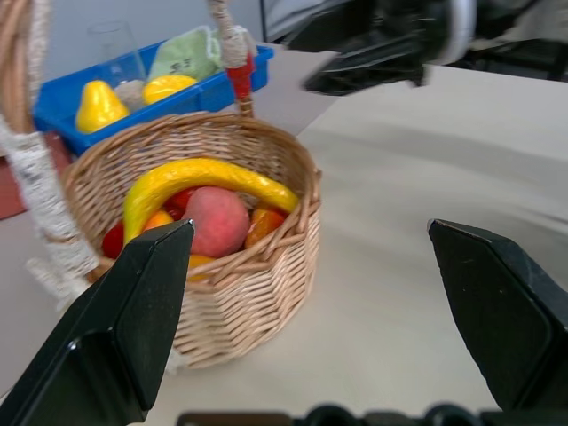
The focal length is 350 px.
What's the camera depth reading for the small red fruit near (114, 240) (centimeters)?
Looks like 28.8cm.
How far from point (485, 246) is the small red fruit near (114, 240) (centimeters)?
~28.1cm
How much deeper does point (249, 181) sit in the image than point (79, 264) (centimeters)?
About 9.8cm further away.
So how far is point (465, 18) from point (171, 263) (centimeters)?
It comes to 22.7cm.
